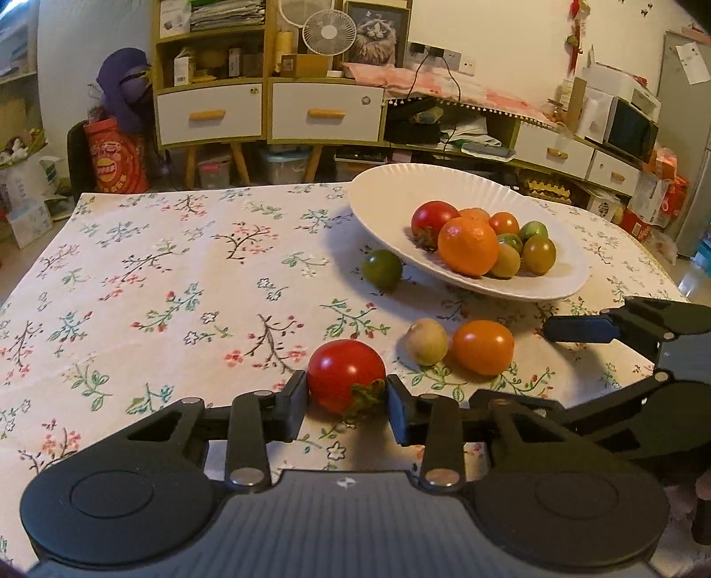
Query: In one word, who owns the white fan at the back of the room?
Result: Unknown
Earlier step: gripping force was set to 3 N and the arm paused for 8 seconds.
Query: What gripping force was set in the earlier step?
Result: The gripping force was set to 3 N.
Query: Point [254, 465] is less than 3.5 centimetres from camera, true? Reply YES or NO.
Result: NO.
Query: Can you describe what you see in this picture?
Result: My black gripper is at a red tomato on a flowered tablecloth, with a white plate of small round produce behind it and a cluttered room with drawers and shelves in the background.
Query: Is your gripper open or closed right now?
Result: Partly open, around something
